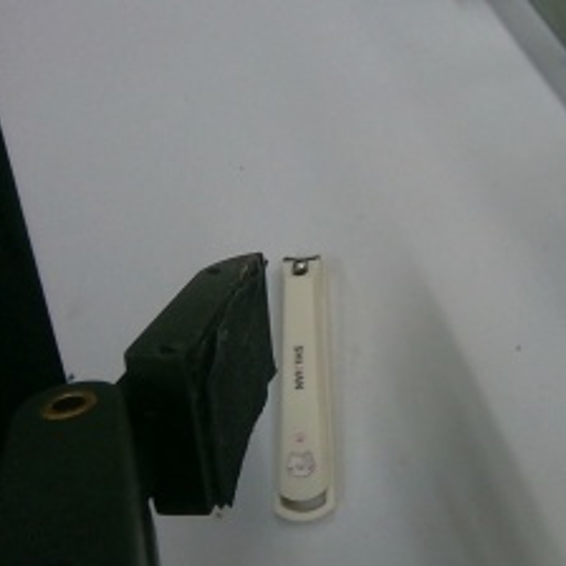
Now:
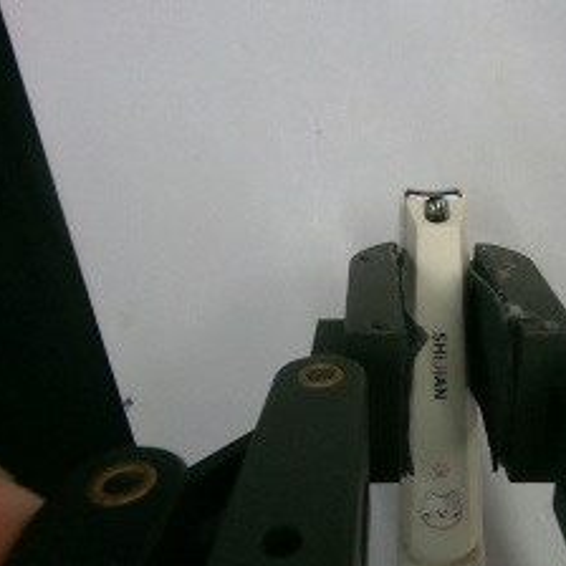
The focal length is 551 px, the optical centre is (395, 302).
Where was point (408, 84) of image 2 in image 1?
[315, 133]
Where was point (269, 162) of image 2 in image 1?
[199, 191]
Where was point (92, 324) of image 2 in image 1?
[44, 316]
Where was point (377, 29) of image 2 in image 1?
[294, 89]
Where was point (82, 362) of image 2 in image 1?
[34, 349]
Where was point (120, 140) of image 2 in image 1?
[78, 169]
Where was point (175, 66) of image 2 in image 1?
[128, 113]
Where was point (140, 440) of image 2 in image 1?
hidden
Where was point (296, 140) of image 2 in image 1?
[223, 174]
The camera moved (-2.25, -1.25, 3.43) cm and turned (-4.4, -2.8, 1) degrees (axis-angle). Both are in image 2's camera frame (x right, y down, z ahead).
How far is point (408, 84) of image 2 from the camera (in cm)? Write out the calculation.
Same point in image 1: (315, 133)
Lens distortion: small
Without the rotation = (315, 133) rotated by (4.4, 2.8, -1) degrees = (337, 88)
Shift in x = 337 − 408 = -71 px
Pixels from centre = 337 − 395 = -58 px
Depth = (focal length × move right − pixels from centre × move ahead) / shift = (551 × (-2.25) − (-58) × 3.43) / (-71) = (-1239.75 − (-198.94)) / (-71) = -1040.81 / (-71) = 14.7 cm
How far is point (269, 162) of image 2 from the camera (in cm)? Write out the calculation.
Same point in image 1: (199, 191)
Lens distortion: small
Without the rotation = (199, 191) rotated by (4.4, 2.8, -1) degrees = (223, 152)
Shift in x = 223 − 269 = -46 px
Pixels from centre = 223 − 395 = -172 px
Depth = (focal length × move right − pixels from centre × move ahead) / shift = (551 × (-2.25) − (-172) × 3.43) / (-46) = (-1239.75 − (-589.96)) / (-46) = -649.79 / (-46) = 14.1 cm
